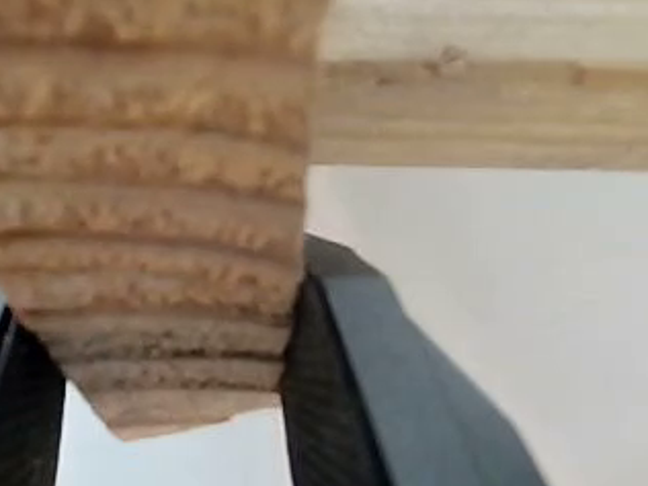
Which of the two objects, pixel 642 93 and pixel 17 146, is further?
pixel 642 93

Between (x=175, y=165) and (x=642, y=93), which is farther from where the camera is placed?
(x=642, y=93)

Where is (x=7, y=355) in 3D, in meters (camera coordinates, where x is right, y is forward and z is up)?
(-0.033, 0.060, -0.012)

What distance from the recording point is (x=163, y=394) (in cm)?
8.6

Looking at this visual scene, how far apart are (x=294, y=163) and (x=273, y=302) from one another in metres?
0.020

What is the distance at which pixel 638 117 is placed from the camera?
0.102 metres

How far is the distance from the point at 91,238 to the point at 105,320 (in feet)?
0.043

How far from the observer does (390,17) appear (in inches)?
3.52

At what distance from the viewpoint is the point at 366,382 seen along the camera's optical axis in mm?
63

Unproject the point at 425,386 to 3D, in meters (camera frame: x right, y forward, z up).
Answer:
(0.009, 0.065, -0.014)

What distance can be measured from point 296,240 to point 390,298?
0.014 m

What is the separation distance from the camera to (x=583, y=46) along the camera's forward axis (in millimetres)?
93

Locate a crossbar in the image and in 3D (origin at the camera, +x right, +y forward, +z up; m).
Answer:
[573, 74], at (0.033, 0.094, 0.023)

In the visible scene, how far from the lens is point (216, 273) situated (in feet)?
0.216

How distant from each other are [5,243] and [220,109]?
0.083 ft

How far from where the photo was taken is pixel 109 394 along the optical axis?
8.3cm

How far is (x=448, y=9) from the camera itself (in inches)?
3.59
